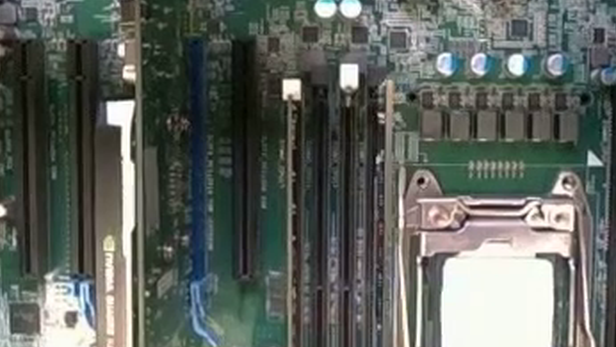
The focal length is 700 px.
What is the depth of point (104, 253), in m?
0.20
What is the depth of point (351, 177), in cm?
26.6
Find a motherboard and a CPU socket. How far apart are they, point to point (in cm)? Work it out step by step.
Motherboard: pixel (214, 168), depth ≈ 27.0 cm
CPU socket: pixel (495, 287), depth ≈ 26.6 cm
Offset across the image ≈ 11.6 cm
Depth offset = 27.0 − 26.6 = 0.4 cm
Straight-line distance = √(offset across the image² + depth offset²) = √(11.6² + 0.4²) = 11.6 cm
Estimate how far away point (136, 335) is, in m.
0.20
